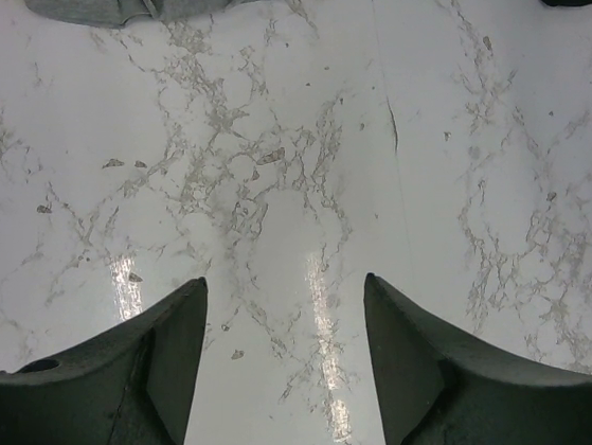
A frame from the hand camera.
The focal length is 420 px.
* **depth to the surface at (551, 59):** 41.9 cm
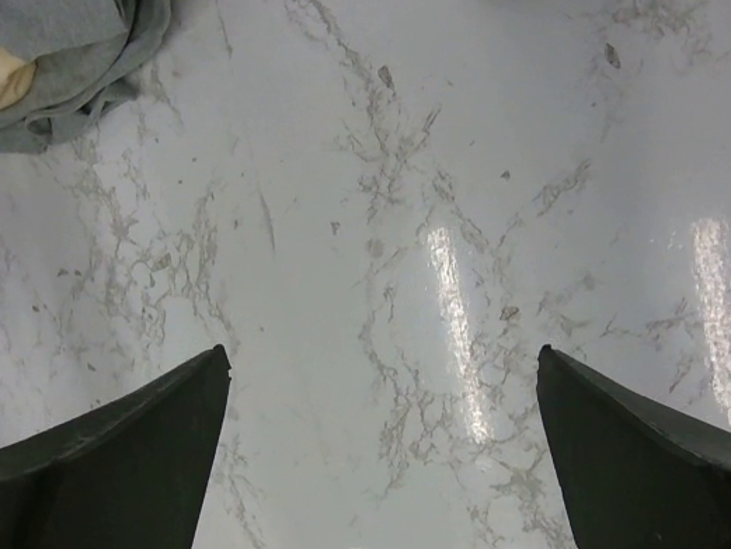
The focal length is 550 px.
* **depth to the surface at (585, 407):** 11.1 cm
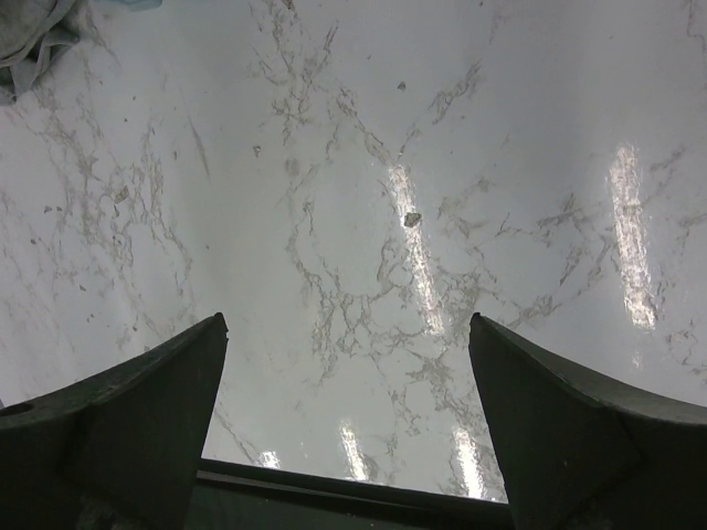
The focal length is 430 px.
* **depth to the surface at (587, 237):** 24.3 cm
